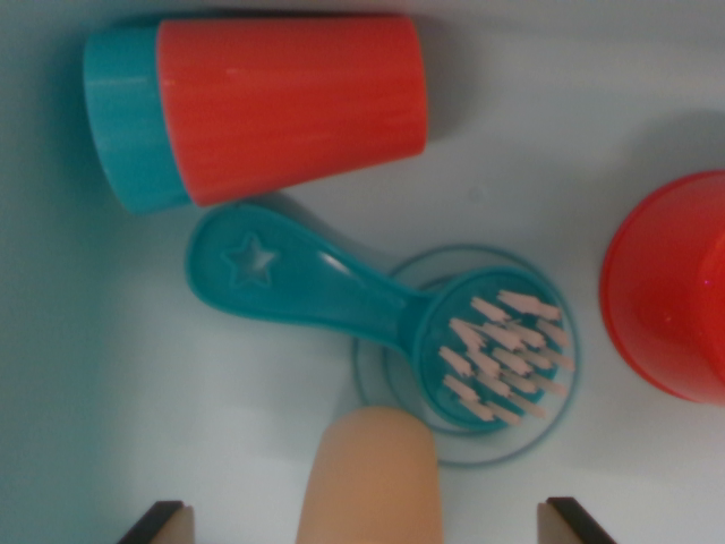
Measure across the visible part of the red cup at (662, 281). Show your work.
True span ≈ 4.9 cm
Opposite edges: (662, 188), (662, 389)
Span in the image = 389 − 188 = 201 px
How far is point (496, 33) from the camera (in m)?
0.165
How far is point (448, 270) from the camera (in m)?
0.179
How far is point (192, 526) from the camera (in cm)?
14.3
